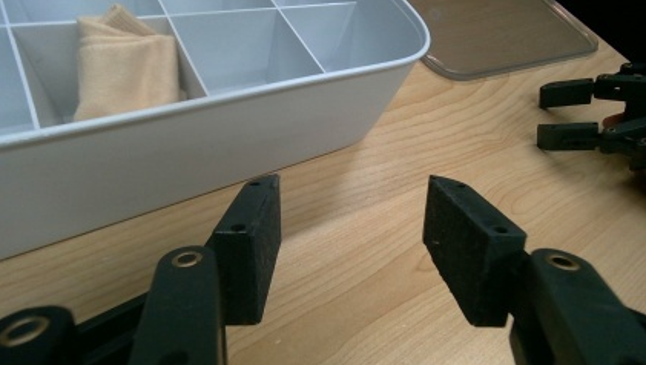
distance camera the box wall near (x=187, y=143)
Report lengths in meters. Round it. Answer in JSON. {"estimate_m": 0.13}
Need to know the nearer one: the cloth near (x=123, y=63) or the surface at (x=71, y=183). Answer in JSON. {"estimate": "surface at (x=71, y=183)"}
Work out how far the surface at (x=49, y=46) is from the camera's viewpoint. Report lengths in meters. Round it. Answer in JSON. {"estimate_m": 0.15}
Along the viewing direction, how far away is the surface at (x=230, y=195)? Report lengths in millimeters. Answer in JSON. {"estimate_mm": 185}
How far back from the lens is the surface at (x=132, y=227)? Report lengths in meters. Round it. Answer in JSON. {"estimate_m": 0.16}
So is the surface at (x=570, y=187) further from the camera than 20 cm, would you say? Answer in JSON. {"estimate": true}
